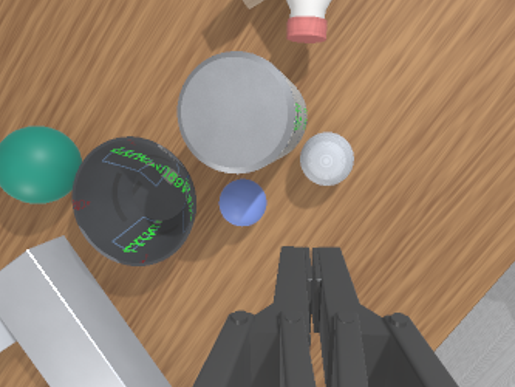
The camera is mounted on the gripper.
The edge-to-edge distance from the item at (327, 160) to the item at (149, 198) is 0.086m.
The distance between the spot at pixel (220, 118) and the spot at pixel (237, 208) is 0.099m.
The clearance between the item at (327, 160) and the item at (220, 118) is 0.005m.
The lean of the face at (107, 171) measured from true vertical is 26°.
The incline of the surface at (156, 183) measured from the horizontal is 0°.
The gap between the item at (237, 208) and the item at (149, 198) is 0.019m.
